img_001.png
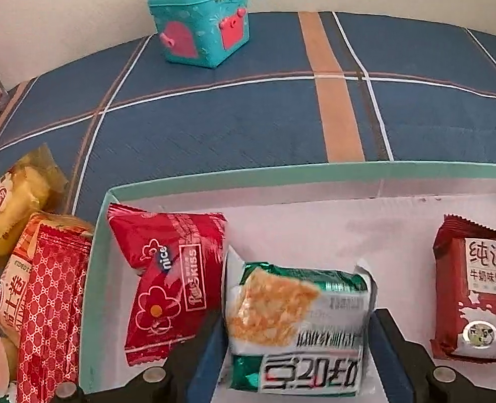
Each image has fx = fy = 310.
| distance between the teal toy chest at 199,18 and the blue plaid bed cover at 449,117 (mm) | 226 |
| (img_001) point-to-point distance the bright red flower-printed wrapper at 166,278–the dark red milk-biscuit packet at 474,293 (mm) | 143 |
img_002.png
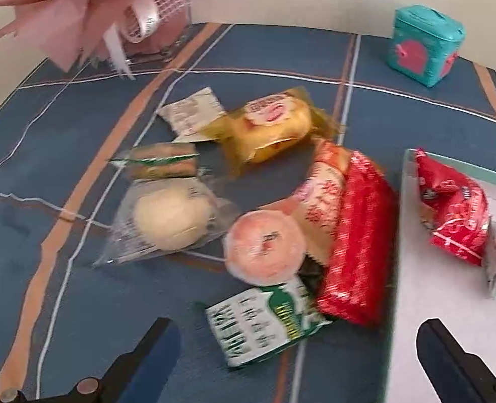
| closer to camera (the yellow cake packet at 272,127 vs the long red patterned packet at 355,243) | long red patterned packet |
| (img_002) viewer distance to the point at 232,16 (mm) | 442 |
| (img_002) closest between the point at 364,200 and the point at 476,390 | point at 476,390 |
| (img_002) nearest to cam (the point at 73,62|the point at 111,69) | point at 73,62 |
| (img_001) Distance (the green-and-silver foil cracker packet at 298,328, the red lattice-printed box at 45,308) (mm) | 138 |
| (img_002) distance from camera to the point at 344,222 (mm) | 183 |
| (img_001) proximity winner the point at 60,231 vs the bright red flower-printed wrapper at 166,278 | bright red flower-printed wrapper at 166,278 |
